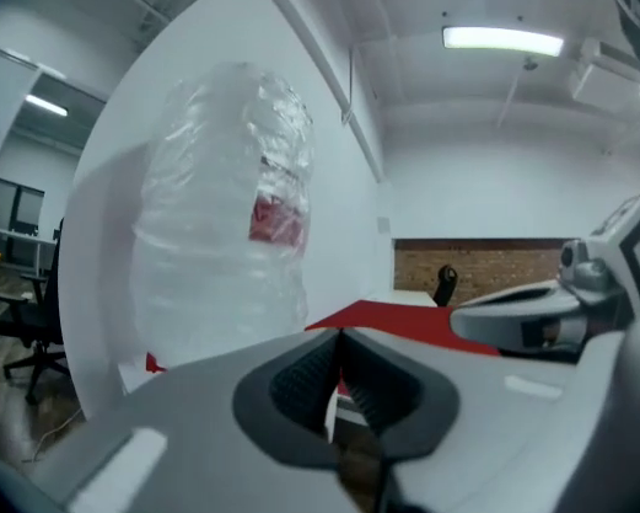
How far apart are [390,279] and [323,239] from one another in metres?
1.49

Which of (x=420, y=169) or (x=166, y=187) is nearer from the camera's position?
(x=166, y=187)

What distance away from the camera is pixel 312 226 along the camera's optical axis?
816mm

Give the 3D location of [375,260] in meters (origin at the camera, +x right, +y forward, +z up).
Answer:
(0.597, 1.956, -0.046)

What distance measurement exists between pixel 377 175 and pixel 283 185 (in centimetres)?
197.2

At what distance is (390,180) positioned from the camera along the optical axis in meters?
2.09

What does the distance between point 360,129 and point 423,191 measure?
1.17 metres

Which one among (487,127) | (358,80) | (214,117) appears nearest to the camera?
(214,117)

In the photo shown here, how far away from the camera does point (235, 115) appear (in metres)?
0.17

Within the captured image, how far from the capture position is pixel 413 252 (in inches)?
83.63

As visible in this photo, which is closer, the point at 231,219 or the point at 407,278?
the point at 231,219

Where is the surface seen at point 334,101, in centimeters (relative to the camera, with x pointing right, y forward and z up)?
(8.0, 93.3, 97.2)

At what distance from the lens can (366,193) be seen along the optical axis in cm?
159.9

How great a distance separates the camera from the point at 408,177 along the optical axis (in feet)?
6.53

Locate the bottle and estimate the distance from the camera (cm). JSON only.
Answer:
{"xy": [227, 218], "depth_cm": 17.6}

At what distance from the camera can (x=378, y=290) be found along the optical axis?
81.02 inches

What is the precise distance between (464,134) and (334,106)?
1978 mm

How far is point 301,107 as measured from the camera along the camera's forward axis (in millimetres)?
229
